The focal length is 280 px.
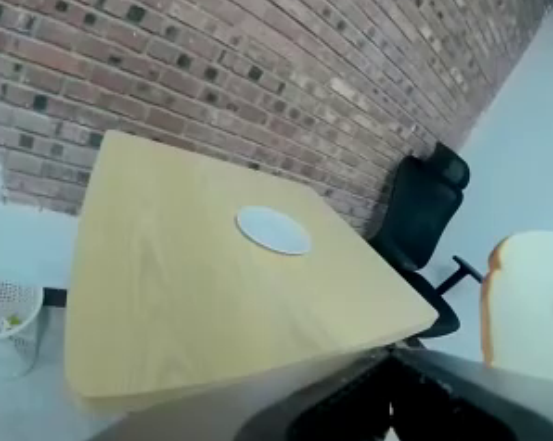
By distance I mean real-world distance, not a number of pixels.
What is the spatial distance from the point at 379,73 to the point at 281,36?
1.469ft

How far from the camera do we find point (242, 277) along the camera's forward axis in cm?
43.0

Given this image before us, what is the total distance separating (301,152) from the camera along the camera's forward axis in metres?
1.136

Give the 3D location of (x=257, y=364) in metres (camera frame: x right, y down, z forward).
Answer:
(-0.029, 0.157, 0.306)

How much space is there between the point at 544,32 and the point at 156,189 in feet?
7.482

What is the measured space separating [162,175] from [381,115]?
959 mm

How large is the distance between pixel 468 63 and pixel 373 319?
4.809 feet

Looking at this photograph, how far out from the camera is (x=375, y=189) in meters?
1.437

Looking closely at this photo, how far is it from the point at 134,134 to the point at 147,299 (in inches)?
28.12

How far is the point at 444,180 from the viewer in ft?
4.322

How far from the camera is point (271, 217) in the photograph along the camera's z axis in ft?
2.037

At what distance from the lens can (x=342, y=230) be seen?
0.745m

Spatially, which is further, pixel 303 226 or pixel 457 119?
pixel 457 119

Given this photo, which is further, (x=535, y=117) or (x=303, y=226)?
(x=535, y=117)

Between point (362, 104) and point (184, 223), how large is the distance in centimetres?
91.9

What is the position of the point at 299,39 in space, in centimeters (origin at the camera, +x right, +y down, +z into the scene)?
(4.0, -60.0, 85.5)

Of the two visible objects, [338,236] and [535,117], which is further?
[535,117]

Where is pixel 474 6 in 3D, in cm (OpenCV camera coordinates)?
(85.1, -106.9, 90.5)

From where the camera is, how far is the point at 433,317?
1.705 ft

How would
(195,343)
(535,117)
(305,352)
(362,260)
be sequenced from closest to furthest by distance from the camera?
1. (195,343)
2. (305,352)
3. (362,260)
4. (535,117)

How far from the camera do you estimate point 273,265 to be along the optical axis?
48.6 cm

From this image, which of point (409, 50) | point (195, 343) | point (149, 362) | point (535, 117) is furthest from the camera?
point (535, 117)

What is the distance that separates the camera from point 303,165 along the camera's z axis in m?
1.179
